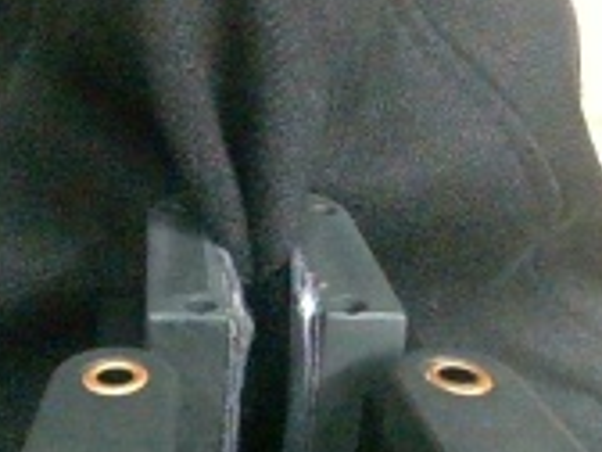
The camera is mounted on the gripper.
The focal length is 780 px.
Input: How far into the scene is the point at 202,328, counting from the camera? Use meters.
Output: Maybe 0.078 m.
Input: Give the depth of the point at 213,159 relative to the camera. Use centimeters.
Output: 9.3 cm.
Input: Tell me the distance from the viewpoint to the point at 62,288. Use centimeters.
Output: Close to 10.2 cm.
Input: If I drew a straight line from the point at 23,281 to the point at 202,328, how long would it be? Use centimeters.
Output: Straight line: 3.7 cm.
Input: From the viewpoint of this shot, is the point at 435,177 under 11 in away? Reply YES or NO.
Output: YES.
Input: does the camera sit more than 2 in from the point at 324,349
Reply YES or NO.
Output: YES.
